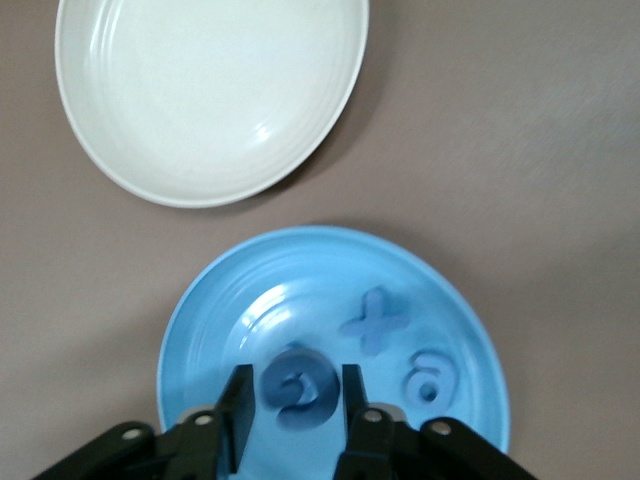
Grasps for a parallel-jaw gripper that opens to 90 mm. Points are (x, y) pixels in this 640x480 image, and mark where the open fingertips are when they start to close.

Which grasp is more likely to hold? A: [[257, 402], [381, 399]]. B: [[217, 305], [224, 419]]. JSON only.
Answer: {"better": "A", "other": "misses"}

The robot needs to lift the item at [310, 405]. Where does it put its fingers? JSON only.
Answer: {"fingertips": [[271, 333], [358, 412]]}

